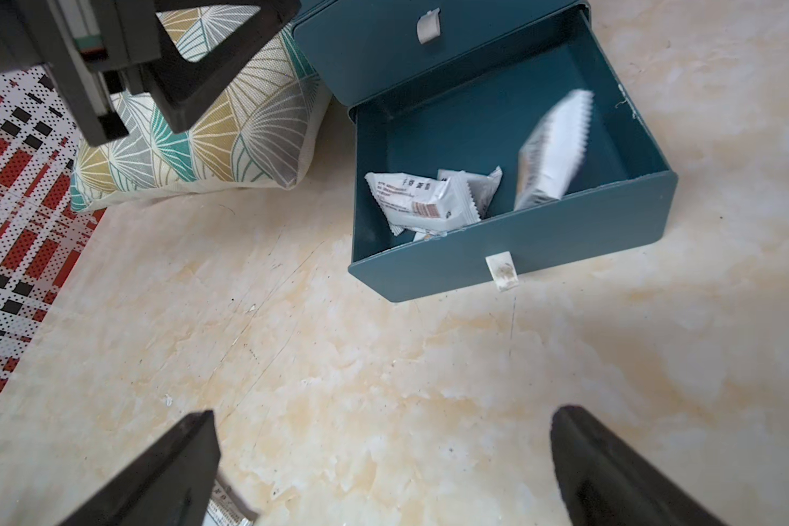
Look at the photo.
In which lateral direction, left or right, does the white cookie packet located at (554, 147) sit relative to the gripper? Answer: Right
wrist camera vertical offset from the tool axis to the white cookie packet located at (554, 147) Answer: Up: 3.9 cm
What's the sideways correction so the jaws line up with the bottom drawer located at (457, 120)? Answer: Right: 7.1 cm
Would the gripper still be short of the bottom drawer after advancing 15 cm in the direction it points? Answer: Yep
Robot self-check: advance 20 cm in gripper direction; still short of the white cookie packet located at (554, 147)? Answer: Nope
